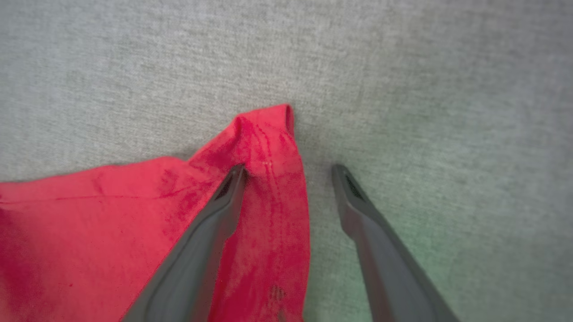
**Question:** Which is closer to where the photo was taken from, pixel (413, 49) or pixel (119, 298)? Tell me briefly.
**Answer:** pixel (413, 49)

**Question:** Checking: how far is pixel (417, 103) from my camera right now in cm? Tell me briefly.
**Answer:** Around 8.0 cm.

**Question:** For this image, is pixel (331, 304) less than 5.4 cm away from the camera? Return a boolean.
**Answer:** false

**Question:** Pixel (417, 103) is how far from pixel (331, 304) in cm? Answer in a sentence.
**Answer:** It's about 9.5 cm.

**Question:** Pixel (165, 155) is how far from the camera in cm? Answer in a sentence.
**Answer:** I'd estimate 9.9 cm.

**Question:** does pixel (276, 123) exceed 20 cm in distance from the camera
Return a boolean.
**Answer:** false

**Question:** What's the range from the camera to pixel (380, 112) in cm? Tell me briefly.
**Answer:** Roughly 8.2 cm.

